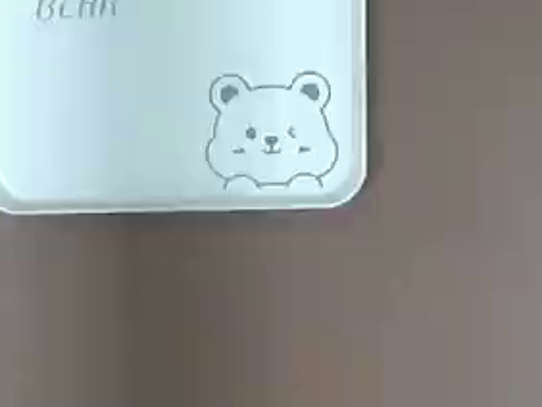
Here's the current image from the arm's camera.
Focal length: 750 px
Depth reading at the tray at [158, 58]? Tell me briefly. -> 573 mm from the camera.
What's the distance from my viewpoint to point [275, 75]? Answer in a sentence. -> The depth is 570 mm.
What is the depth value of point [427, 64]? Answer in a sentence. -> The camera is 562 mm from point [427, 64].
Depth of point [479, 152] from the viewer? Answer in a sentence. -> It's about 574 mm away.
